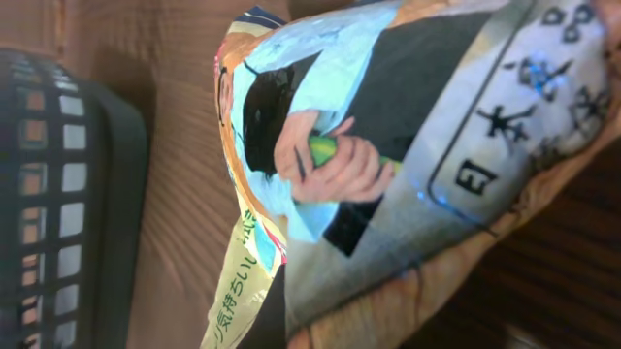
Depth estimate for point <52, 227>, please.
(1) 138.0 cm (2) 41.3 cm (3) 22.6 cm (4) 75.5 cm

(3)

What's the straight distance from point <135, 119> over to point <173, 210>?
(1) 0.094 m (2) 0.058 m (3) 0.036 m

(1)

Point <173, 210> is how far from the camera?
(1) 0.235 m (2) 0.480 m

(1)

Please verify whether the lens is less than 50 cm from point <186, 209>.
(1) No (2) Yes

(2)

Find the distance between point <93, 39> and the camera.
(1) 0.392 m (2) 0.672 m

(1)

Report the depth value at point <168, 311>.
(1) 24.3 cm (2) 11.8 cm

(1)

